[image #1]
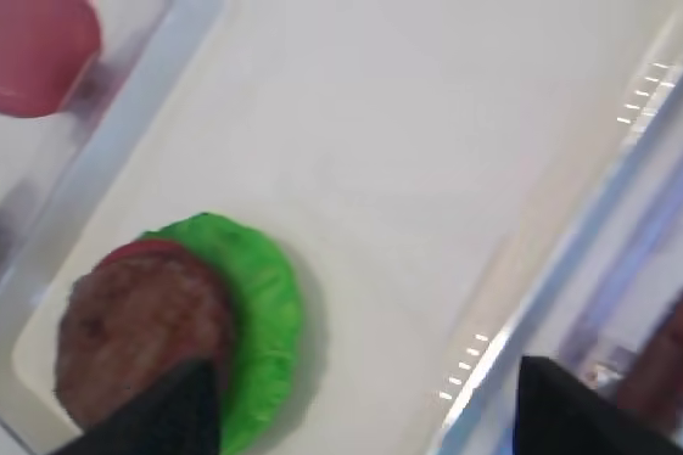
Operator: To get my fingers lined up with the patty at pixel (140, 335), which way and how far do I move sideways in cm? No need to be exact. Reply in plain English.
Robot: The lateral shift required before the jaws line up with the patty at pixel (140, 335) is 10 cm left.
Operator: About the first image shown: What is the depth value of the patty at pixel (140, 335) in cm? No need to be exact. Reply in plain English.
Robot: The depth of the patty at pixel (140, 335) is 27 cm.
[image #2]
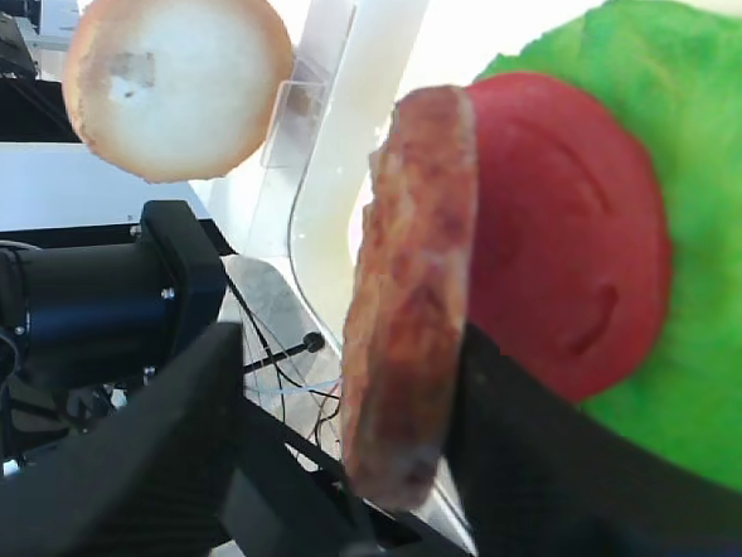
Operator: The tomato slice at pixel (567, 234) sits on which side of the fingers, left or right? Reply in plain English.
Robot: For alignment with the tomato slice at pixel (567, 234), the direction of travel is right.
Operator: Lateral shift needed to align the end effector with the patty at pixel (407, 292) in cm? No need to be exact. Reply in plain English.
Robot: Taken left-right from the claw, the patty at pixel (407, 292) is located 1 cm right.
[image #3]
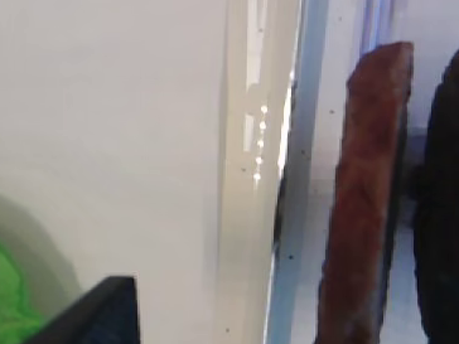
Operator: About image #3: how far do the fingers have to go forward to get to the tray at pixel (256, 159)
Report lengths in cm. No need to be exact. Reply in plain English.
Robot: Projected onto the approach axis, the distance from the fingertips to the tray at pixel (256, 159) comes to 10 cm.
